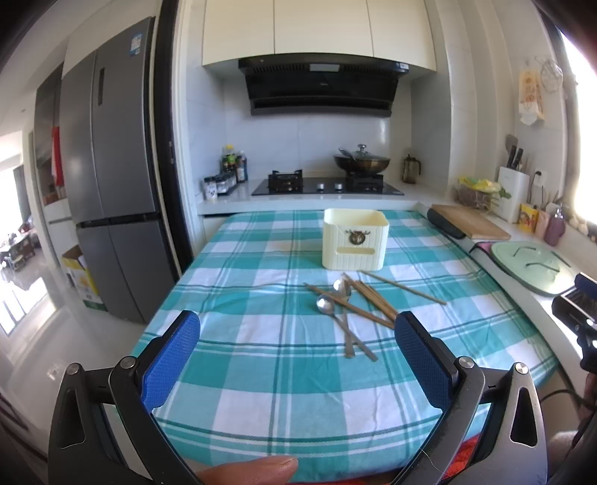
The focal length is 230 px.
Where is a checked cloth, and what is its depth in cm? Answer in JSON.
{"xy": [268, 381], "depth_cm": 30.6}
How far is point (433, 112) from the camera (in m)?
0.980
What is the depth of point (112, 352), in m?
1.049
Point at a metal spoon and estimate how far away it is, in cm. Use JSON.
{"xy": [326, 305], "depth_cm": 44.3}
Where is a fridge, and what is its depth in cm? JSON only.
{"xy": [111, 184], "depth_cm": 87.4}
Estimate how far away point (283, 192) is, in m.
1.103
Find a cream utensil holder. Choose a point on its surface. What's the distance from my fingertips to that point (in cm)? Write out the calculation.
Where the fingertips would meet: pixel (296, 307), depth ≈ 13.1 cm
Cream utensil holder: pixel (355, 234), depth ≈ 53.1 cm
Ahead = object depth - fingertip depth = 53.1 - 13.1 = 40.0 cm
Right of the fingertips ≈ 13.9 cm
Down from the fingertips ≈ -6.4 cm
Straight-line distance = √(ahead² + right² + down²) = √(40.0² + 13.9² + (-6.4)²) = 42.8 cm
